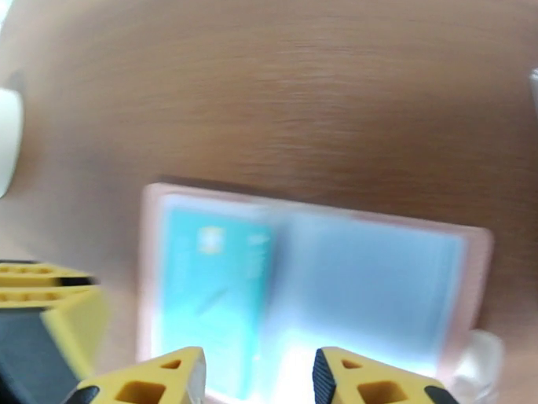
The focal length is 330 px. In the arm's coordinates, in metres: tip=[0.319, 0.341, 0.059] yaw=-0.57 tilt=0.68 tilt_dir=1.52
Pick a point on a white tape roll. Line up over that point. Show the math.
White tape roll: pixel (5, 112)
Going straight down, the gripper lands at: (316, 314)
Error right in the picture ≈ -0.282 m
Error up in the picture ≈ 0.133 m
Picture right, in the arm's axes = (cos(yaw), sin(yaw)) = (cos(-0.57), sin(-0.57)) = (0.842, -0.540)
Picture up, in the arm's axes = (-sin(yaw), cos(yaw)) = (0.540, 0.842)
Move = error right * picture right + error up * picture up = -0.282 * (0.842, -0.540) + 0.133 * (0.540, 0.842) = (-0.166, 0.264) m
Target = tip + move = (0.319, 0.341) + (-0.166, 0.264) = (0.153, 0.605) m
Distance to move = sqrt((-0.166)^2 + 0.264^2) = 0.312 m
Already lined up (within 0.02 m)? 0.312 >= 0.02, so no
